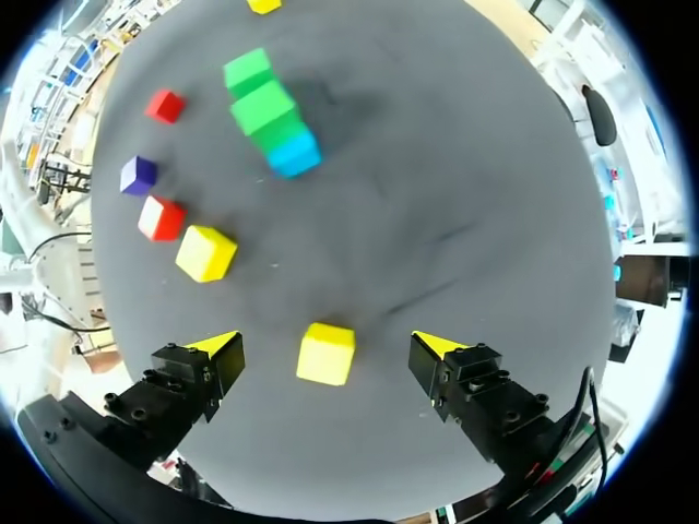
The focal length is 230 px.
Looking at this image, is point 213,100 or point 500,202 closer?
point 500,202

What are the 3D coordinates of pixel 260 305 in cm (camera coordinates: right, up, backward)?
(-5.7, -3.9, -16.7)

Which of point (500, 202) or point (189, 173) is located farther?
point (189, 173)

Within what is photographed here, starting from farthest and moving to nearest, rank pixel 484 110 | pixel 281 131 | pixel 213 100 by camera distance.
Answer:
pixel 213 100, pixel 484 110, pixel 281 131

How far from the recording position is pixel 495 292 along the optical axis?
0.15 meters

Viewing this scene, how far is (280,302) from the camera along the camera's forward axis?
6.52 inches

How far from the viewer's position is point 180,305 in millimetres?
177

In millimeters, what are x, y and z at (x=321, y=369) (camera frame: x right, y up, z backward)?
(-8, -71, -130)

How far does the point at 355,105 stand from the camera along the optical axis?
6.21 inches

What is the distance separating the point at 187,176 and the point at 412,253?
8.08 inches

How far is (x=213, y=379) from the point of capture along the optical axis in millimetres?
68

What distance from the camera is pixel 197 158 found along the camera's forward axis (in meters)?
0.17

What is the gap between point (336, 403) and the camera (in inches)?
6.39

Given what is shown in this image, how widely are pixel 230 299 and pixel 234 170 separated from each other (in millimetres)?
105

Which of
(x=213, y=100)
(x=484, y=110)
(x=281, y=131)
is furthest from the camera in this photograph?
(x=213, y=100)

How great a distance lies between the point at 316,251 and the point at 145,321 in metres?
0.21

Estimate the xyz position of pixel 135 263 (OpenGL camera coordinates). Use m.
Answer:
(-0.218, -0.010, -0.184)

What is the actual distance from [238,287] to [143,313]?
0.469 ft

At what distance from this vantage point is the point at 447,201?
0.15 meters

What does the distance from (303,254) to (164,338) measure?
180 millimetres

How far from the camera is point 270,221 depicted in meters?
0.17

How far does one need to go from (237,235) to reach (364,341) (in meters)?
0.12

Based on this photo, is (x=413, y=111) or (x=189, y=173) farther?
(x=189, y=173)
